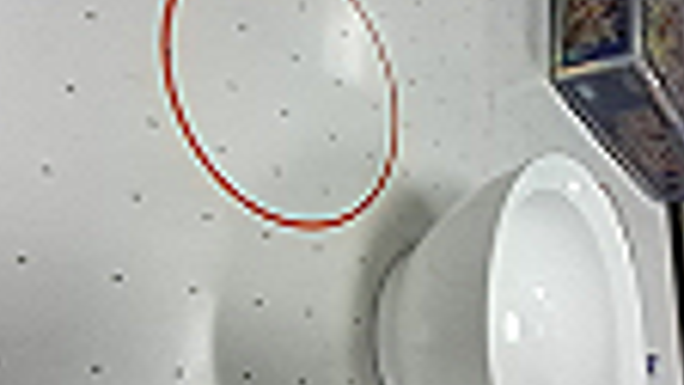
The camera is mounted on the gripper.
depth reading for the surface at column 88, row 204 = 169mm
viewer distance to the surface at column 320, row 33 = 249mm
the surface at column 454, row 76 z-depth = 322mm
